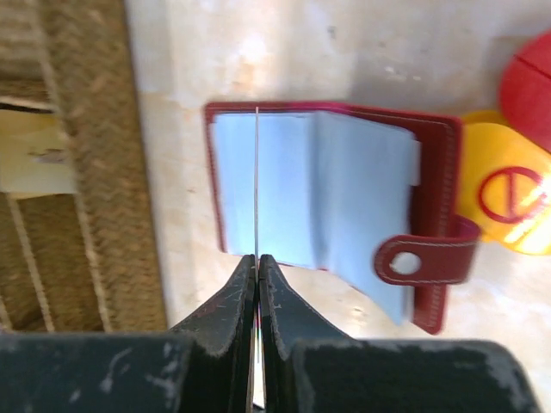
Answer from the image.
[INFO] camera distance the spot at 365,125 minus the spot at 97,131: -63 millimeters
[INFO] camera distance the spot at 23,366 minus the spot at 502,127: -109 millimeters
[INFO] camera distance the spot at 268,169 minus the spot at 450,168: 75 millimeters
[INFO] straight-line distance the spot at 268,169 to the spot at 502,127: 119 millimeters
